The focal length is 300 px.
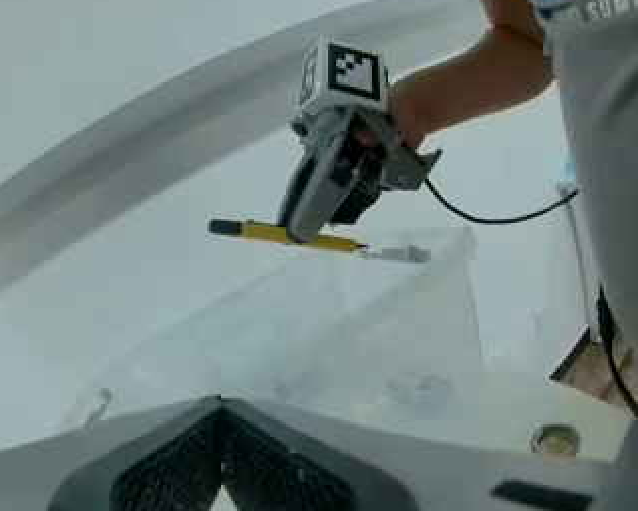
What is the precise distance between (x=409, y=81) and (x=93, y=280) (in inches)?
27.44

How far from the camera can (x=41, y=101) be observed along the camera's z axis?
352 mm

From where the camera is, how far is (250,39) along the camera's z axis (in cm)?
48.9

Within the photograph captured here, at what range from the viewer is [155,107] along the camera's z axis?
0.516m

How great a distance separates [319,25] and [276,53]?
114mm

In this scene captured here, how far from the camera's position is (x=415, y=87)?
0.307 metres

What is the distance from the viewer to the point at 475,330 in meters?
0.398

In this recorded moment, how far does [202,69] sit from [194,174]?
0.759ft

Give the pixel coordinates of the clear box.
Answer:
(383, 324)

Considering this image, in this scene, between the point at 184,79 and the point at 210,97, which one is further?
the point at 210,97

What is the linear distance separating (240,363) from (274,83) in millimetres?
681

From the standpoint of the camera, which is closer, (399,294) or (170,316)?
(399,294)

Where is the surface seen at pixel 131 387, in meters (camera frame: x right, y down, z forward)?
(-0.410, 0.315, 0.575)

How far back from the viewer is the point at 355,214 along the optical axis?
0.341m

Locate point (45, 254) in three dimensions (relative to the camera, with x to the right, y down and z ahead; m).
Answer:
(-0.611, 0.003, 0.505)

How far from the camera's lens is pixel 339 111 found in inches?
10.79

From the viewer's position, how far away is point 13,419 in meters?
0.396

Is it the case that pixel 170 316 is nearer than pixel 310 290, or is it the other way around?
pixel 170 316
